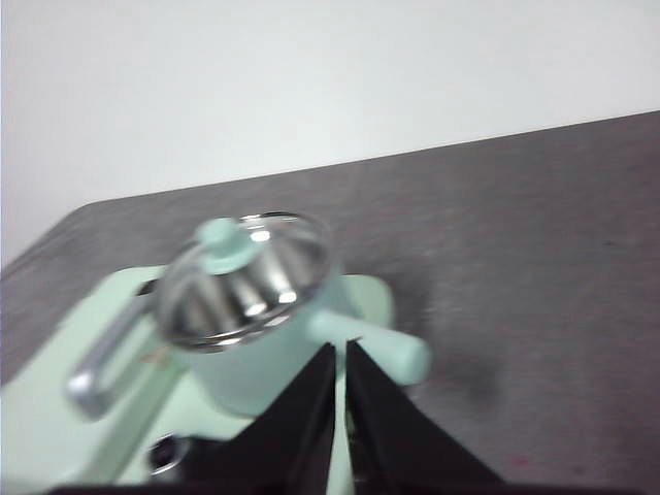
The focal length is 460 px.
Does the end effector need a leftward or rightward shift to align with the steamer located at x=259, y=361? left
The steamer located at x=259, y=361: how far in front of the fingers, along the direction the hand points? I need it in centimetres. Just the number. 17.1
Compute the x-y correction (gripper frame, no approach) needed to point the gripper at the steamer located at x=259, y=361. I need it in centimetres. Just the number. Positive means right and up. -5.6, -12.1
